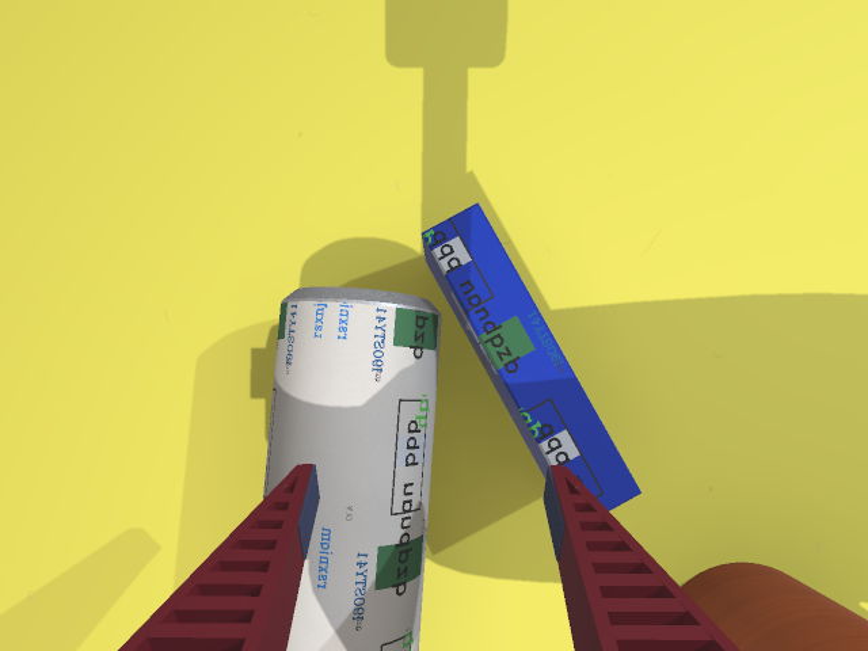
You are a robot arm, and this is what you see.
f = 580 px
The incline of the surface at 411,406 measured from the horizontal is 48 degrees.
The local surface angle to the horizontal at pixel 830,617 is 90 degrees.
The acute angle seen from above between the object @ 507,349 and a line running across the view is 61 degrees.
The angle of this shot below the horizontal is 85 degrees.
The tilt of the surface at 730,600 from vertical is 1 degree.
